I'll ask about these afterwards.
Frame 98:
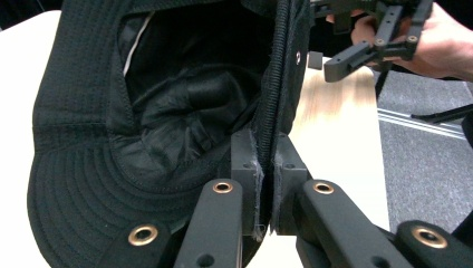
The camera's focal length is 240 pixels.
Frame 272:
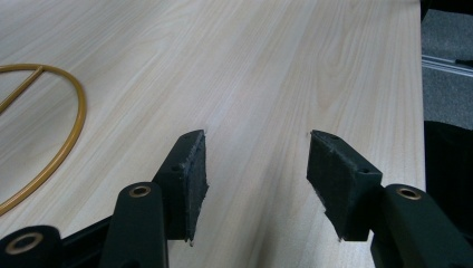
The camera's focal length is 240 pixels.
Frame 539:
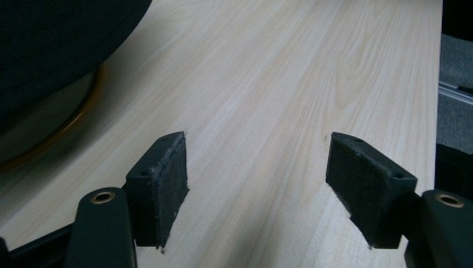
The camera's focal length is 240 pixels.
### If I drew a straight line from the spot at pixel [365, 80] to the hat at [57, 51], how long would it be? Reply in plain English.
Straight-line distance, the spot at pixel [365, 80] to the hat at [57, 51]: 214 mm.

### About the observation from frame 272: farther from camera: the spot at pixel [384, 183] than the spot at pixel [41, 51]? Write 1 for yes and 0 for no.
0

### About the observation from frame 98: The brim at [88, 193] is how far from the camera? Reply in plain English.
The estimated depth of the brim at [88, 193] from the camera is 189 mm.

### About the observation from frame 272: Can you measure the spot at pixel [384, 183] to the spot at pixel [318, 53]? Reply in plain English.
The segment joining the spot at pixel [384, 183] and the spot at pixel [318, 53] has a length of 130 mm.

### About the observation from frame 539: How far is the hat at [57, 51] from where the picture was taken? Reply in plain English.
The camera is separated from the hat at [57, 51] by 100 mm.

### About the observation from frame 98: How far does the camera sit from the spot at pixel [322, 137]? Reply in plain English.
The estimated depth of the spot at pixel [322, 137] from the camera is 265 mm.

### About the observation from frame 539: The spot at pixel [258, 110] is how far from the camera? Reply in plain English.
From where the picture was taken, the spot at pixel [258, 110] is about 182 mm away.

